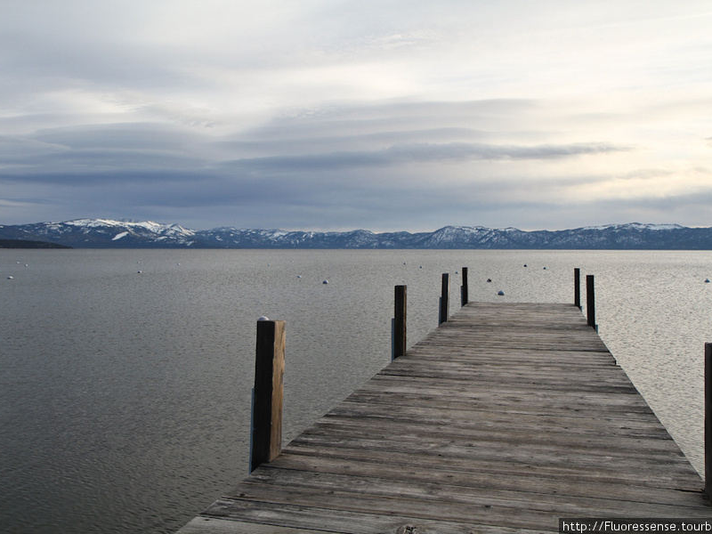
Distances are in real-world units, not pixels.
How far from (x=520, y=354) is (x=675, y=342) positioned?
14.1 m

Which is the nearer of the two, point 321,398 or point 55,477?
point 55,477

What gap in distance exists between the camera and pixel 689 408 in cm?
1318

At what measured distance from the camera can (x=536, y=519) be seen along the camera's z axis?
4.09 metres

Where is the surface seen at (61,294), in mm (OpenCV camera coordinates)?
(-21999, 2041, 43335)

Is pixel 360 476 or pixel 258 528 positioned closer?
pixel 258 528

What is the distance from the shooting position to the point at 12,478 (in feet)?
31.3

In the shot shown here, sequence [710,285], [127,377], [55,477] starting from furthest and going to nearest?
[710,285]
[127,377]
[55,477]

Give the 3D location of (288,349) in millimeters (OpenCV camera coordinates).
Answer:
(-2361, 2898, 20407)

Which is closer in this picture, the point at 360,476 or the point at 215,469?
the point at 360,476

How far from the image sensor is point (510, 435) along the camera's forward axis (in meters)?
6.04

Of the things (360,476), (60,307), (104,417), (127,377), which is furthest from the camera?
(60,307)

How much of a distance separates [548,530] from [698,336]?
2336 centimetres

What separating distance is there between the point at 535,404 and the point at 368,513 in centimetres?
387

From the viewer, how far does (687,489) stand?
183 inches

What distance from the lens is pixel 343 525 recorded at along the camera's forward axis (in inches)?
157

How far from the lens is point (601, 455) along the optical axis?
215 inches

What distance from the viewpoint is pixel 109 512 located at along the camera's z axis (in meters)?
8.57

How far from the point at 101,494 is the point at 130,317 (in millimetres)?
21991

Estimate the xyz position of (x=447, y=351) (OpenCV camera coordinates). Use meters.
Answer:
(1.82, 1.70, 11.59)

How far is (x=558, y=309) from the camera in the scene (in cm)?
2020

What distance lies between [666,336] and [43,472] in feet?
73.6

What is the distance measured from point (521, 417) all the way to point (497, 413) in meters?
0.30
